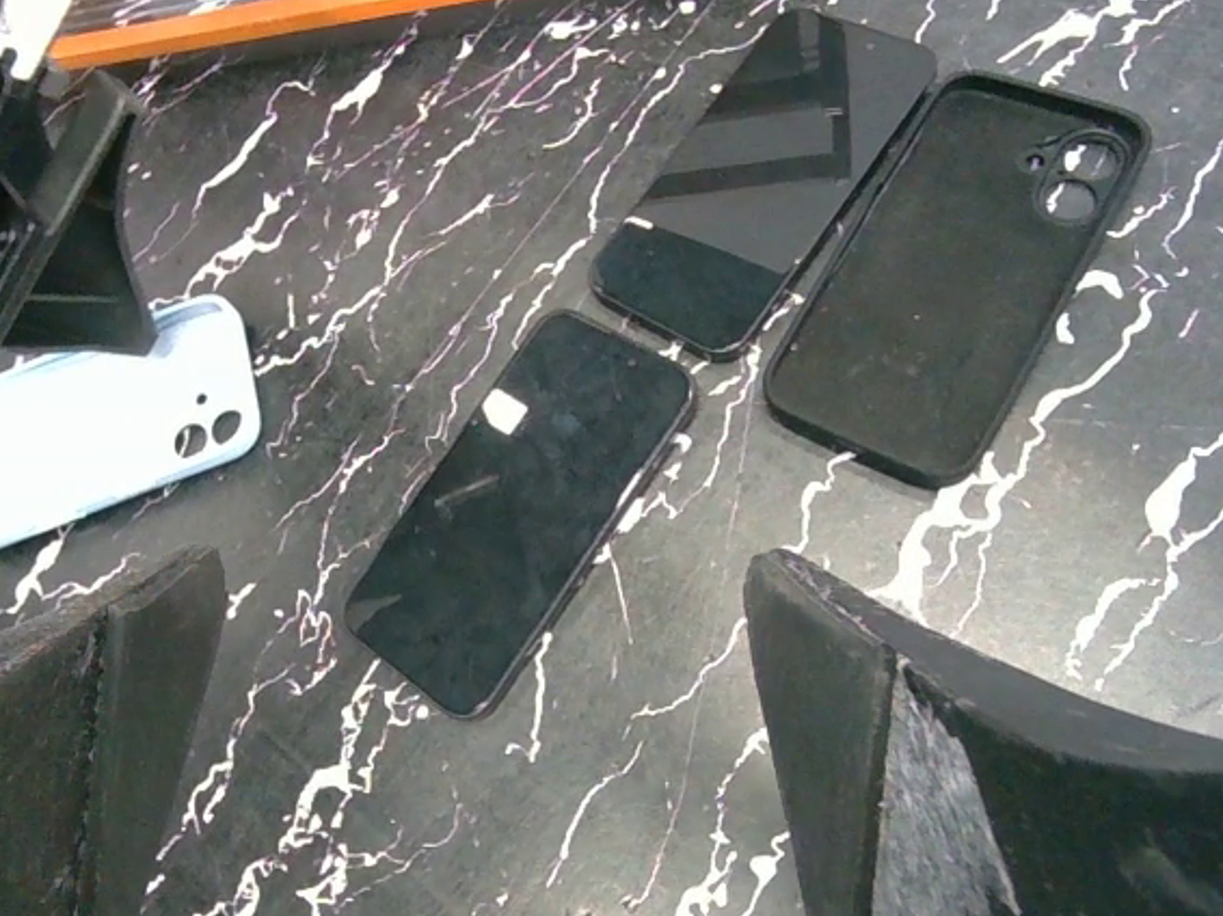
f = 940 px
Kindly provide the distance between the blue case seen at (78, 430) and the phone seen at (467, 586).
Best guess: 0.207 meters.
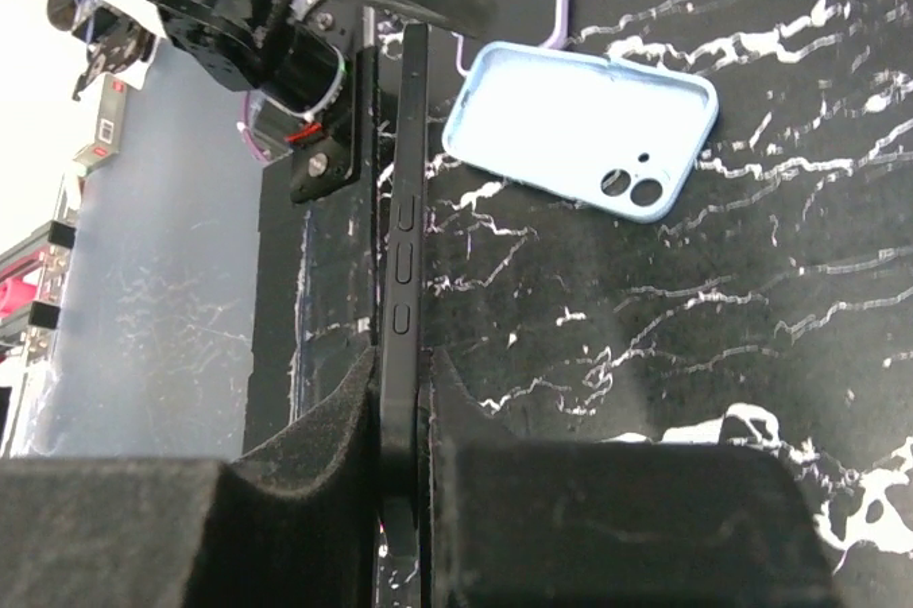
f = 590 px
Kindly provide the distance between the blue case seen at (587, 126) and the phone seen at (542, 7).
Best guess: 0.092 meters.
